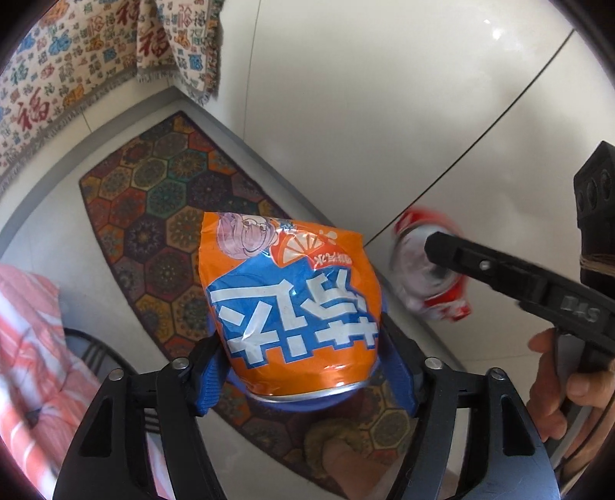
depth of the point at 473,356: 423 mm
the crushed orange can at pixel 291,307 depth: 88 mm
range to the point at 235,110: 506 mm
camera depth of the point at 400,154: 302 mm
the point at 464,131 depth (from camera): 210 mm
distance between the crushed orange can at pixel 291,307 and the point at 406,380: 49 mm
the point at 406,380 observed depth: 68 mm
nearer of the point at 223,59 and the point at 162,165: the point at 223,59
